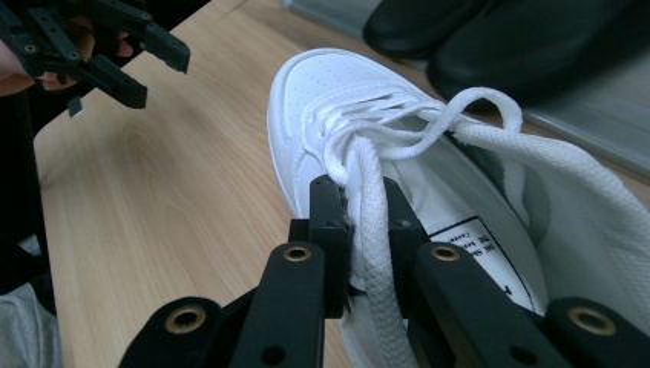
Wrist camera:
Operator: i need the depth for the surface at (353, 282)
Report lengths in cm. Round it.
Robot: About 9 cm.
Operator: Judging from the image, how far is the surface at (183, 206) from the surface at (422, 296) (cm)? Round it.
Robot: Best guess: 28 cm.
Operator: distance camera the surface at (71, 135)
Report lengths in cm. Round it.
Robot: It's roughly 45 cm from the lens.
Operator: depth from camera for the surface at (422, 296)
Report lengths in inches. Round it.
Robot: Approximately 3 in.
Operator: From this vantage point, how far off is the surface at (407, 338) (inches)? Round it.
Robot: 3 in from the camera.
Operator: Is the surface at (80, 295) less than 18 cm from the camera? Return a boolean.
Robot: False
